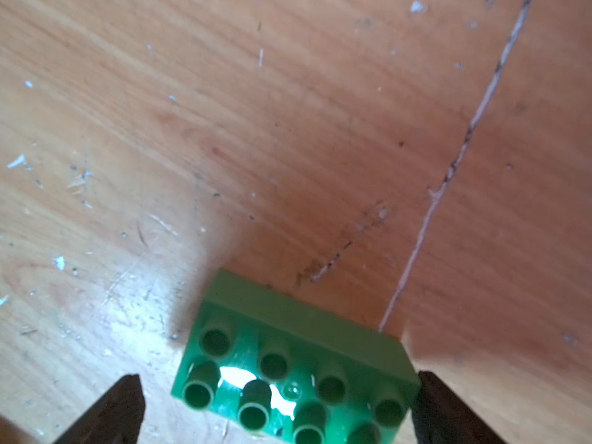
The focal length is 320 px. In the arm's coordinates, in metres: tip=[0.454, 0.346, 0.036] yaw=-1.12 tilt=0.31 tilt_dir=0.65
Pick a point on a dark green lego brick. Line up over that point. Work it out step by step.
Dark green lego brick: at (315, 381)
Spot straight below the gripper: (281, 392)
Gap right in the image ≈ 0.009 m
Gap up in the image ≈ 0.010 m
Image right, in the arm's axes = (cos(yaw), sin(yaw)) = (cos(-1.12), sin(-1.12)) = (0.436, -0.900)
Image up, in the arm's axes = (-sin(yaw), cos(yaw)) = (0.900, 0.436)
Move = gap right * image right + gap up * image up = 0.009 * (0.436, -0.900) + 0.010 * (0.900, 0.436) = (0.013, -0.004) m
New position = tip + move = (0.454, 0.346) + (0.013, -0.004) = (0.467, 0.342) m
Length of the move = sqrt(0.013^2 + (-0.004)^2) = 0.014 m
Already lined up (within 0.02 m)? 0.014 < 0.02, so yes
